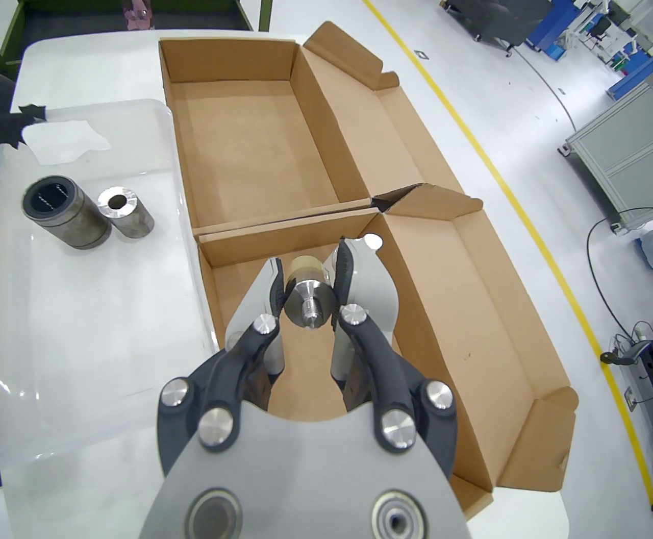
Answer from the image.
The depth of the dark bearing near column 63, row 212 is 21.6 cm.
Checking the surface at column 224, row 229 against the surface at column 557, row 125, the one with less depth is the surface at column 224, row 229.
The surface at column 387, row 190 has a depth from the camera of 33.7 cm.
Along the camera's viewing axis, the surface at column 334, row 17 is 179.7 cm out.
Of the surface at column 546, row 95 and the surface at column 132, row 247, the lower depth value goes to the surface at column 132, row 247.
The z-distance from the camera to the surface at column 399, row 320 is 30.8 cm.
